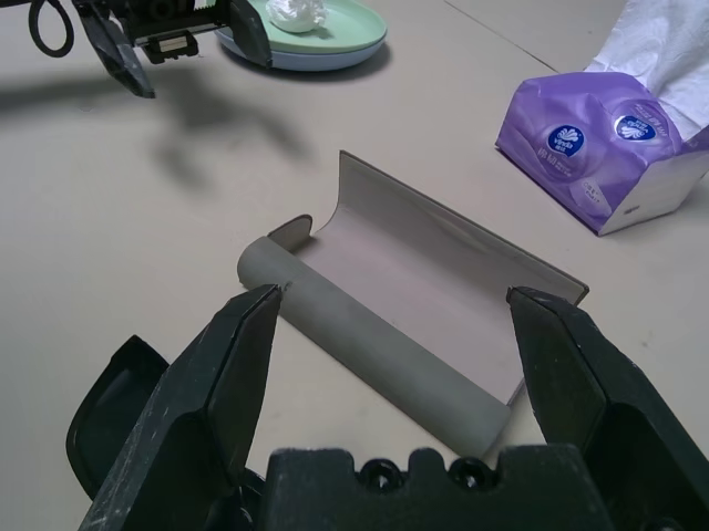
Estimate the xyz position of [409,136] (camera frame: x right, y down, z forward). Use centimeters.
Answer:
(5.1, -10.8, 36.9)

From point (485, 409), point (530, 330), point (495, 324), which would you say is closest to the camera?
point (530, 330)

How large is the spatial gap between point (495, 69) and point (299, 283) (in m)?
0.408

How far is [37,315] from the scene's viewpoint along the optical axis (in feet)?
0.696

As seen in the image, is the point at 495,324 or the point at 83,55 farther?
the point at 83,55

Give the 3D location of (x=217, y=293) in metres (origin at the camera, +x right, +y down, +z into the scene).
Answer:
(-0.070, 0.015, 0.235)

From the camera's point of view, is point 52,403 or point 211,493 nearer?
point 211,493

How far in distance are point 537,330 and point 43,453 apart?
0.188m

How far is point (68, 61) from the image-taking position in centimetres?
38.7

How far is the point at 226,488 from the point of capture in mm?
85

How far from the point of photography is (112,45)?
257mm

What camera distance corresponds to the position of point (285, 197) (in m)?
0.295

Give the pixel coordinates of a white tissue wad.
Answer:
[294,12]

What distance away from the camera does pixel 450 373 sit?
0.187 m

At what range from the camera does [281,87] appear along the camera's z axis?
40.2cm

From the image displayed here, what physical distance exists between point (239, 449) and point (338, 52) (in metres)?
0.395

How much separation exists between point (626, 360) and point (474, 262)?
0.504 ft

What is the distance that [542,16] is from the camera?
0.657 meters
